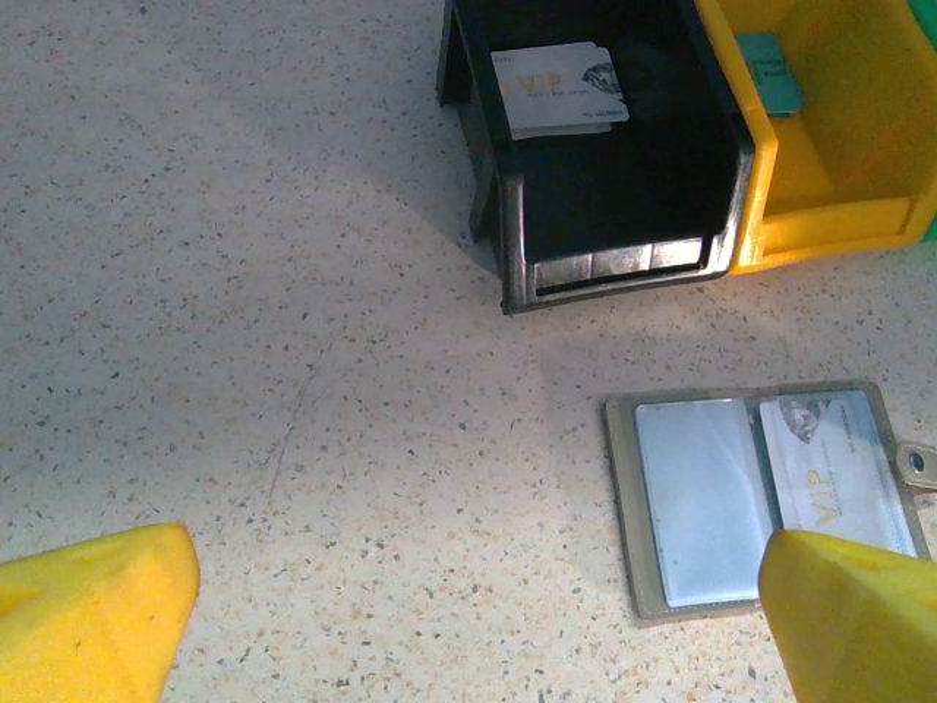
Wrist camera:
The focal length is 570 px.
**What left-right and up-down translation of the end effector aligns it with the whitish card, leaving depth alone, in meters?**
0.045 meters right; 0.059 meters up.

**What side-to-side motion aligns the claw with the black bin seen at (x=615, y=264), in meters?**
0.066 meters right.

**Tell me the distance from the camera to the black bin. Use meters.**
0.274 meters.

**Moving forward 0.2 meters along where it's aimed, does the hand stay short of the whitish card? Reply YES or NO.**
YES.

